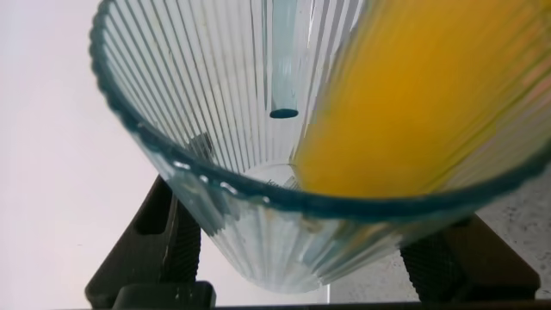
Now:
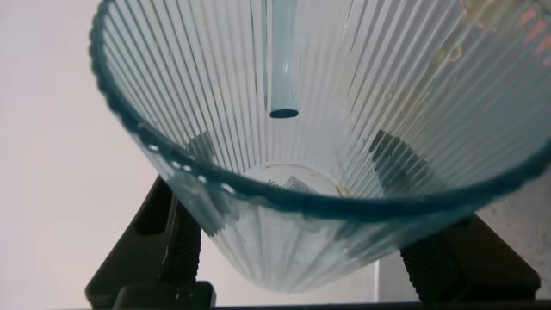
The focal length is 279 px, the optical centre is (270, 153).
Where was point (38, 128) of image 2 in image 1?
out of view
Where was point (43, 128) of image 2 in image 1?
out of view
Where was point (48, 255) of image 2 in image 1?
out of view
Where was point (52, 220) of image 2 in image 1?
out of view
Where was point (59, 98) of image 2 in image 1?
out of view
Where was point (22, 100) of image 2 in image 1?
out of view
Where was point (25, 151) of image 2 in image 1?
out of view
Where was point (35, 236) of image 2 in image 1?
out of view
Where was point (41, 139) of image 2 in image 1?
out of view
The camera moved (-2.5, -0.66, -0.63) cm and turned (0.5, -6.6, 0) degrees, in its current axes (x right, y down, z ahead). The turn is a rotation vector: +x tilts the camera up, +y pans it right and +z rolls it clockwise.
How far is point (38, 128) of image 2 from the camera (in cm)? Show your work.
Same point in image 1: out of view, so can't triangulate
Depth: about 39.1 cm
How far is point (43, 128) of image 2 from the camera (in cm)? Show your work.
Same point in image 1: out of view, so can't triangulate
Depth: about 39.2 cm
